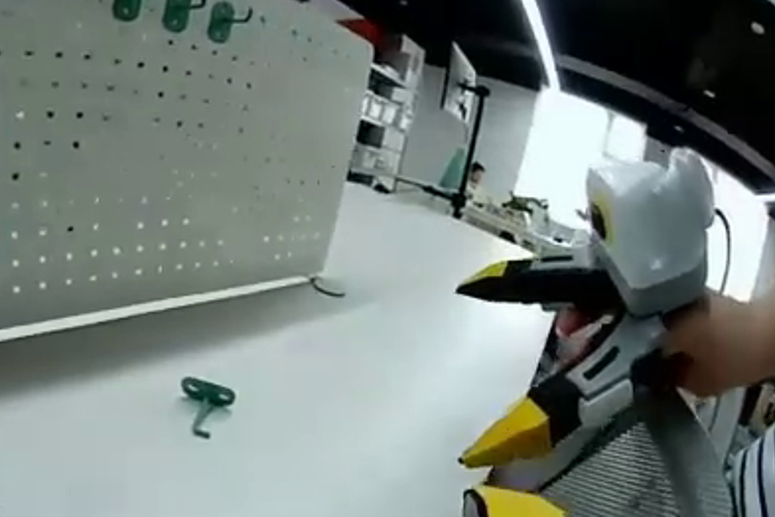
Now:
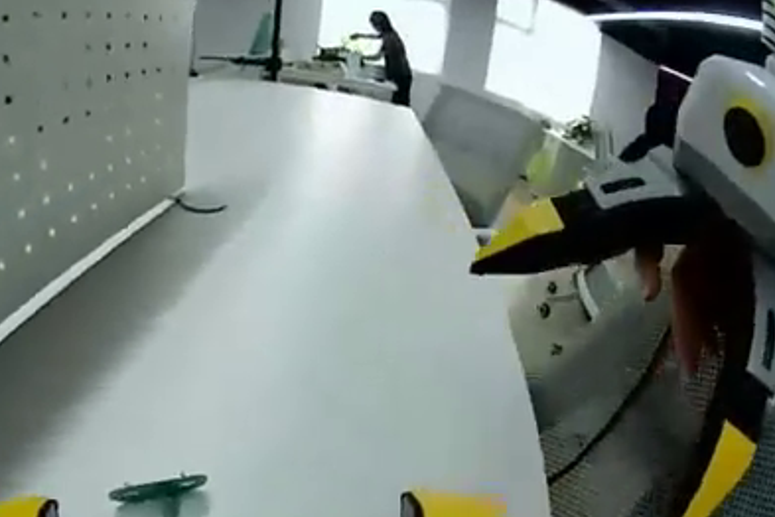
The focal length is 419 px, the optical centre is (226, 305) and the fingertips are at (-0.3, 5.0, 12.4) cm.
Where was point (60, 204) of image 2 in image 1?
[197, 250]
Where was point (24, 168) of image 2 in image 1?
[173, 219]
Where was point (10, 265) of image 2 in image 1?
[145, 274]
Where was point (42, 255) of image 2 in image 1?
[171, 278]
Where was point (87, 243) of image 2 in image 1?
[220, 283]
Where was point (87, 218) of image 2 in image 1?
[224, 266]
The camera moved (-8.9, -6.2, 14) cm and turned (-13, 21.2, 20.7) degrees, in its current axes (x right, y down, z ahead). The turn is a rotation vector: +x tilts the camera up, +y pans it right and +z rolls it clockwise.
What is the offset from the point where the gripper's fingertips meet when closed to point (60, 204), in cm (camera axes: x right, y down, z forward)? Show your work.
In image 1: (197, 250)
Lens distortion: too large to triangulate
Depth ≈ 28.1 cm
Right of the camera ≈ -12.1 cm
Down from the camera ≈ -7.3 cm
Offset = (right, down, depth) - fingertips = (-12.1, -7.3, 28.1) - (-0.3, 5.0, 12.4) = (-11.8, -12.3, 15.7) cm
Between the fingers? no
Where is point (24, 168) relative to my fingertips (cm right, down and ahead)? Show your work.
In image 1: (173, 219)
Lens distortion: too large to triangulate
Depth ≈ 23.8 cm
Right of the camera ≈ -13.1 cm
Down from the camera ≈ -8.8 cm
Offset = (right, down, depth) - fingertips = (-13.1, -8.8, 23.8) - (-0.3, 5.0, 12.4) = (-12.8, -13.8, 11.4) cm
Between the fingers? no
